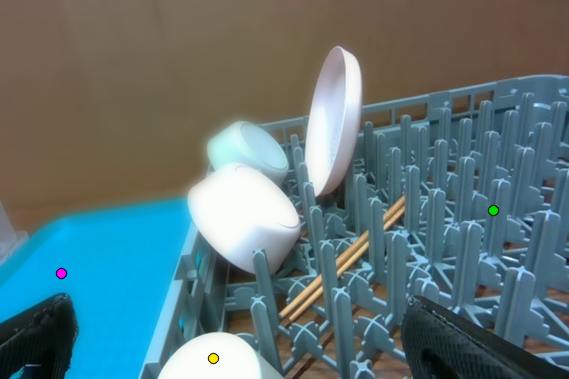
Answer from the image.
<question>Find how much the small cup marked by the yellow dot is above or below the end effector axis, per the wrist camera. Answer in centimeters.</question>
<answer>That's 7.5 cm down, gripper frame.</answer>
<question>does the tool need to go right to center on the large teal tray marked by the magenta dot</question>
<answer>nope</answer>
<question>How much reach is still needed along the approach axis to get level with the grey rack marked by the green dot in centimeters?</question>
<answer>Something like 18.9 cm.</answer>
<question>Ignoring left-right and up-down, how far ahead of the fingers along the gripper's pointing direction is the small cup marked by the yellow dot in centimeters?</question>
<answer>Something like 4.6 cm.</answer>
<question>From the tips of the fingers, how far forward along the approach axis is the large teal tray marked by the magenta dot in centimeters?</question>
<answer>30.0 cm ahead.</answer>
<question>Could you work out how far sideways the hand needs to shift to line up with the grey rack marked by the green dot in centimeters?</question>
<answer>22.2 cm right or so.</answer>
